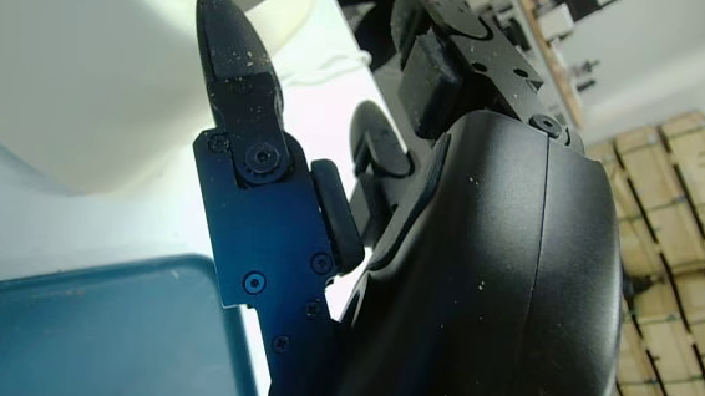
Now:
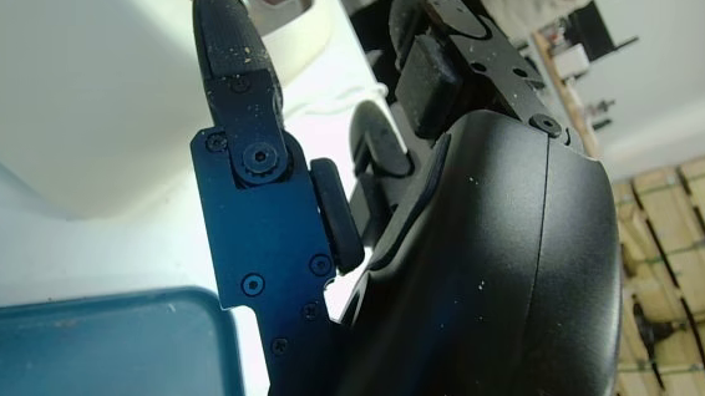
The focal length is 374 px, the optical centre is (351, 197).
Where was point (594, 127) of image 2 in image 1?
[578, 89]
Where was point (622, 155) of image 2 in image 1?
[605, 115]
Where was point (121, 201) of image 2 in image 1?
[119, 175]
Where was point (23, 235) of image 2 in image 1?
[27, 212]
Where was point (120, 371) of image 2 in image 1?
[131, 333]
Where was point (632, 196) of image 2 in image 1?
[613, 156]
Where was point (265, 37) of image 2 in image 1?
[250, 14]
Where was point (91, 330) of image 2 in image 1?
[101, 297]
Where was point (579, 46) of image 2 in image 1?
[564, 6]
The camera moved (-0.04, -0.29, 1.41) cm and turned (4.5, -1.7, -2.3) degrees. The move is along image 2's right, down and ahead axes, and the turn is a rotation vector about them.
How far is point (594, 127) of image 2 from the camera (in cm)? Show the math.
Match in image 1: (578, 89)
Lens distortion: small
Without the rotation = (578, 89) rotated by (-4.5, 1.7, 2.3) degrees = (593, 128)
Disparity in x = 593 - 594 = -1 px, too small to triangulate
Estimated depth ≈ 309.7 cm
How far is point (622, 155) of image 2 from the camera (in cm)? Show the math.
Match in image 1: (605, 115)
Lens distortion: small
Without the rotation = (605, 115) rotated by (-4.5, 1.7, 2.3) degrees = (621, 154)
Disparity in x = 621 - 622 = -1 px, too small to triangulate
Estimated depth ≈ 294.0 cm
